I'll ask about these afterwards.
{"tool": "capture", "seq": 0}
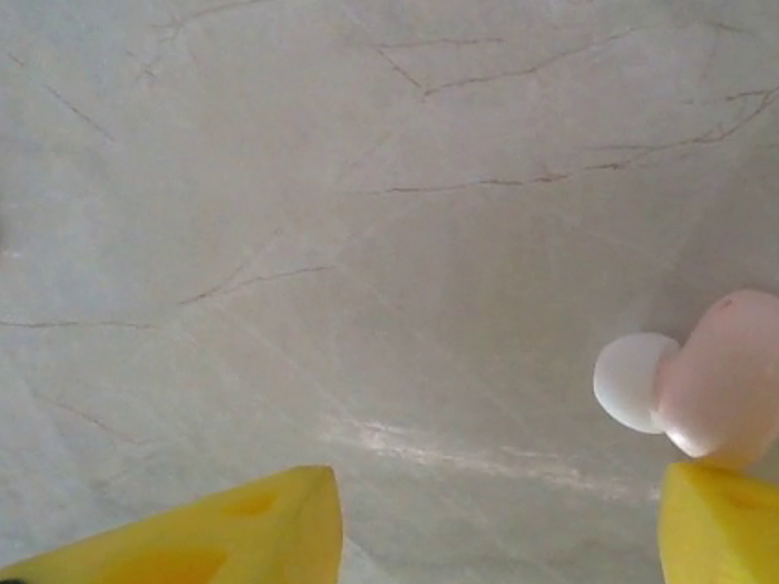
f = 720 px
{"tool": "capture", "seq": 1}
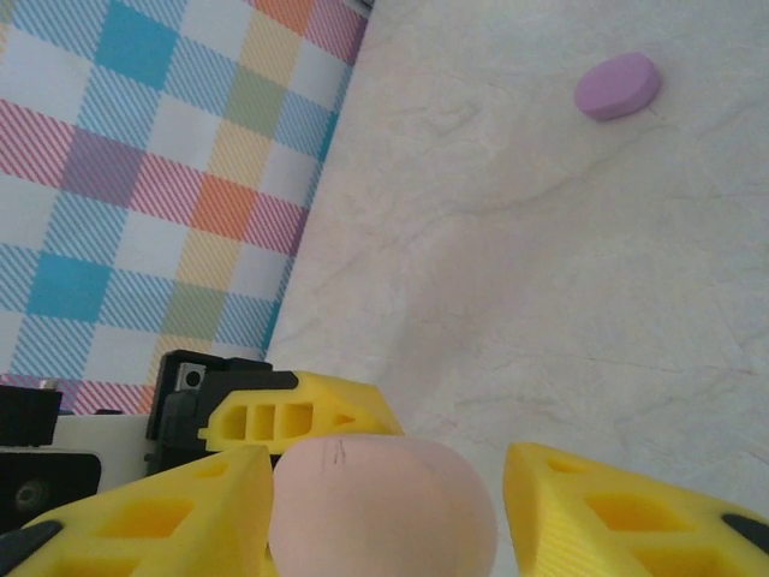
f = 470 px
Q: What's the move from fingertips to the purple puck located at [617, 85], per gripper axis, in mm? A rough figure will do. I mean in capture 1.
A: Right: 179 mm, then up: 55 mm, then forward: 323 mm
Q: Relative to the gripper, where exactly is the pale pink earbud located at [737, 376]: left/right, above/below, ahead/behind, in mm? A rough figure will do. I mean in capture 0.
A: Right: 29 mm, then up: 19 mm, then forward: 2 mm
